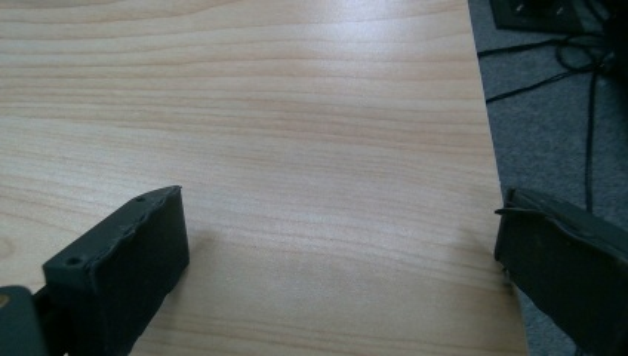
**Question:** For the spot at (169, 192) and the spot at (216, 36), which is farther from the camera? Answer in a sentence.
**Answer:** The spot at (216, 36) is the more distant one.

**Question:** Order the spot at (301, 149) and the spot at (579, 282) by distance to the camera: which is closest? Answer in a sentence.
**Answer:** The spot at (579, 282) is nearer the lens.

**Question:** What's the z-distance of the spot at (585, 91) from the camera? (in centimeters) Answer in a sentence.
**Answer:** The spot at (585, 91) sits about 95.9 cm away.

